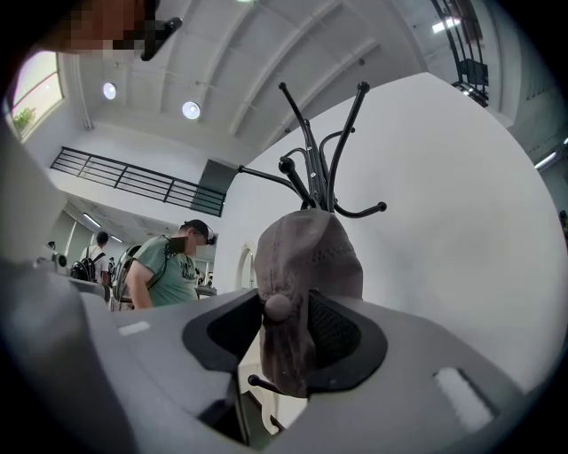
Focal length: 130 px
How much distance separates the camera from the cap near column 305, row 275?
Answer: 0.10 m.
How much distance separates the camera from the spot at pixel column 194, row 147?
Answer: 3.73 m.
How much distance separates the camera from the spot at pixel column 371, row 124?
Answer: 0.50 m.
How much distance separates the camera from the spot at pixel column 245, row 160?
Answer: 4.81 m.
